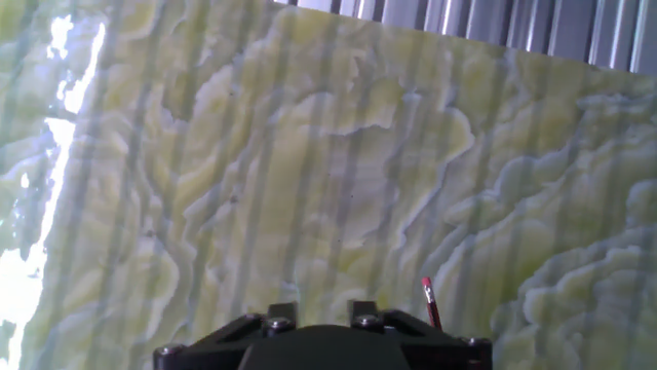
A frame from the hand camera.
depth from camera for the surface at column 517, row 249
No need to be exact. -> 42 cm
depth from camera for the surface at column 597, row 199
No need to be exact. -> 42 cm
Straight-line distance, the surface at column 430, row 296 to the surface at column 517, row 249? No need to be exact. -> 10 cm
